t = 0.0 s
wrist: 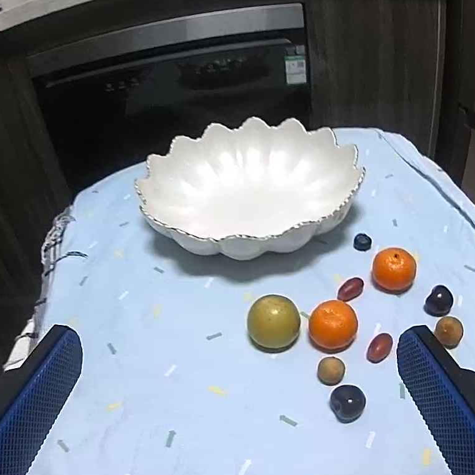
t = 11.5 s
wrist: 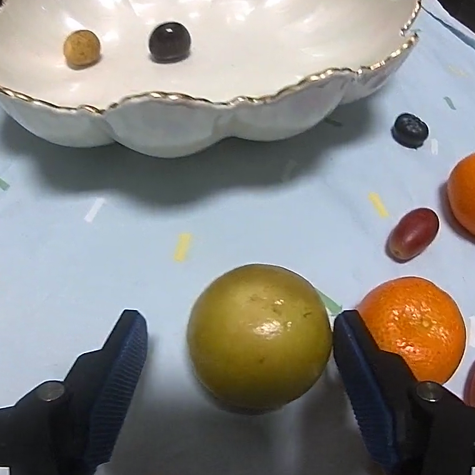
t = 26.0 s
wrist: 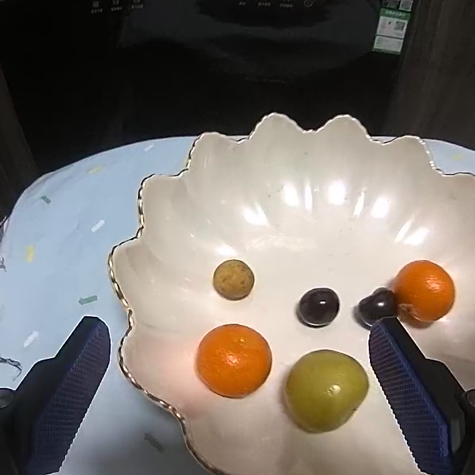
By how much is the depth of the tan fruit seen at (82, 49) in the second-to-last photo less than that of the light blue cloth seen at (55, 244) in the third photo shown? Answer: 7.1 centimetres
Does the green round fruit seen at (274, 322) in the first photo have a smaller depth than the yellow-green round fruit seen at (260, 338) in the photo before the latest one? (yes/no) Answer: no
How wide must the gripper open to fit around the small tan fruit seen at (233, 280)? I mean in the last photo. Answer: 2.8 centimetres
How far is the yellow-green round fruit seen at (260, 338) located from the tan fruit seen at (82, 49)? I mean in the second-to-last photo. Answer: 22.2 centimetres
